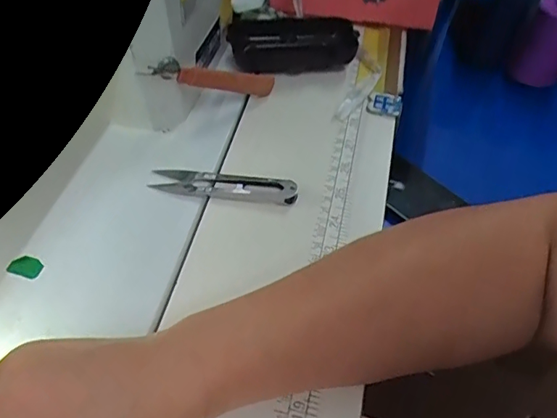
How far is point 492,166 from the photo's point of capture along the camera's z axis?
0.928 meters

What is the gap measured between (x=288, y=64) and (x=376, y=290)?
0.895 ft

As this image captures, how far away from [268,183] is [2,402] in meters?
0.218

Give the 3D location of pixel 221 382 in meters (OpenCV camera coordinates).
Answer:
(-0.026, 0.078, 0.228)

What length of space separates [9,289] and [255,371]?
167 mm

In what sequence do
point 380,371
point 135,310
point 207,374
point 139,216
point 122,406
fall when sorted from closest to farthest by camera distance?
point 122,406, point 207,374, point 380,371, point 135,310, point 139,216

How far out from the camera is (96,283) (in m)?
0.310

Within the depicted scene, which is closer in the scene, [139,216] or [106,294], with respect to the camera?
[106,294]

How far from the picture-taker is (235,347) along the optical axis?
23.3 cm

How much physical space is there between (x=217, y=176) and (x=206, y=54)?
11.8cm

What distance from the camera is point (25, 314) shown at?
0.292 meters

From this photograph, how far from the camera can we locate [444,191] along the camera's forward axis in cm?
57.9

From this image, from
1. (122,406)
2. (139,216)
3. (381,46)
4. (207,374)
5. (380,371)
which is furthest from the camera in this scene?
(381,46)

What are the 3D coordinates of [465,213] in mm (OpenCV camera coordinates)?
(106, 3, 286)

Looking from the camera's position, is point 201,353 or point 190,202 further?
point 190,202

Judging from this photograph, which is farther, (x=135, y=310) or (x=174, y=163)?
(x=174, y=163)

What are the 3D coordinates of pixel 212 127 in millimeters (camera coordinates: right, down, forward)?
(-53, -65, 402)

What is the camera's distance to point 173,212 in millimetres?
343

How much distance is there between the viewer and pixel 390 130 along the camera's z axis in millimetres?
408

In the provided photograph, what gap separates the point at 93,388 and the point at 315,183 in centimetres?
21.4

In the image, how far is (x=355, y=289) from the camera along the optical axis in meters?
0.251

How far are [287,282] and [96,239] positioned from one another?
0.141 meters

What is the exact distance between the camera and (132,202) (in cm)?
35.0
